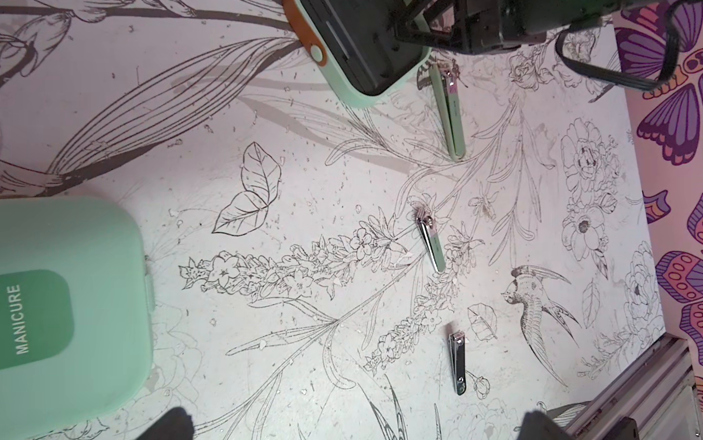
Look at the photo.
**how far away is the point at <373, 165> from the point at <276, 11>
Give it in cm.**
Straight line: 13.0 centimeters.

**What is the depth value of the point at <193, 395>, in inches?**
8.6 inches or so.

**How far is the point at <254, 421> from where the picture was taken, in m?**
Somewhere near 0.235 meters.

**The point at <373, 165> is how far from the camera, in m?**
It's 0.296 meters away.

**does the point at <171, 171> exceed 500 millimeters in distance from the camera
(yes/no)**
No

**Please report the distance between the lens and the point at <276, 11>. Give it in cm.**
Around 26.7 centimeters.

